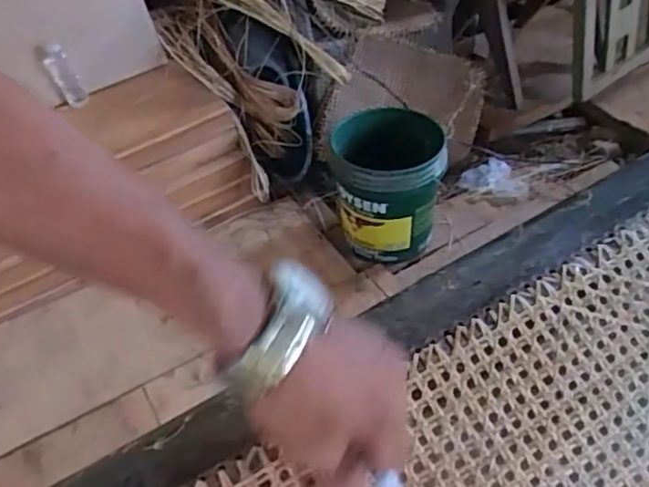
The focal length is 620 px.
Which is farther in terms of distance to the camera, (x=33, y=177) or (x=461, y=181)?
(x=461, y=181)

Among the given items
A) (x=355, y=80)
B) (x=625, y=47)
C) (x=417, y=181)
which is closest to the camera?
(x=417, y=181)

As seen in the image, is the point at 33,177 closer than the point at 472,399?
Yes

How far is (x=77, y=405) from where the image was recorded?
1.460 meters

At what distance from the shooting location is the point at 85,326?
5.164ft

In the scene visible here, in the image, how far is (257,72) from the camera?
1769 mm

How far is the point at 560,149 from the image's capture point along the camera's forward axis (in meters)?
2.137

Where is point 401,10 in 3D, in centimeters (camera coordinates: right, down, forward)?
(23.2, -70.0, 185.8)

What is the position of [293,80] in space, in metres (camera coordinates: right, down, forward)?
(-0.086, -0.457, 1.745)

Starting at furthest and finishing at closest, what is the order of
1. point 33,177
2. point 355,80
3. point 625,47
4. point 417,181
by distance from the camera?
point 625,47
point 355,80
point 417,181
point 33,177

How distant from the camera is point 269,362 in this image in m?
0.309

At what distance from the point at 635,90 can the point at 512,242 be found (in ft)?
6.237

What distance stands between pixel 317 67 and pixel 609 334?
1422 millimetres

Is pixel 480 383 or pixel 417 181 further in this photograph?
pixel 417 181

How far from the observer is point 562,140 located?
2.130 meters

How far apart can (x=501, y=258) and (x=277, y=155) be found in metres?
1.394

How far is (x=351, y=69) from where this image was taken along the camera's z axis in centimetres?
176.5

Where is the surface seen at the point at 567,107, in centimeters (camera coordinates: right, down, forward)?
(82.6, -46.3, 208.7)

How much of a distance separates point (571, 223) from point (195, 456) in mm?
342

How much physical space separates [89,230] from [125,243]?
1.9 centimetres

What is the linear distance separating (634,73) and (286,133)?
1290mm

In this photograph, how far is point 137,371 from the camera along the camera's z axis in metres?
1.521

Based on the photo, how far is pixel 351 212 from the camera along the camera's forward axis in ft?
5.232
